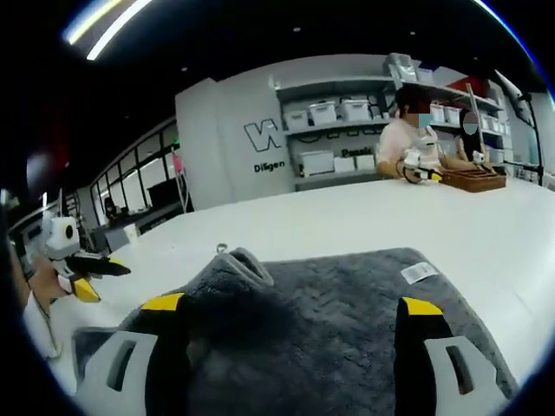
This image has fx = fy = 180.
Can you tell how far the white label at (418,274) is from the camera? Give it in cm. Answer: about 19.1 cm
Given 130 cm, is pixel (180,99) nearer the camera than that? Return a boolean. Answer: false
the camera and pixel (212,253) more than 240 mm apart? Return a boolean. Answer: true
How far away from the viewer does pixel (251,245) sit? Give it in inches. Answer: about 16.0 in
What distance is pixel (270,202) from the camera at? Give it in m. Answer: about 0.855 m
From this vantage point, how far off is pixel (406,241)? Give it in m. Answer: about 0.280 m
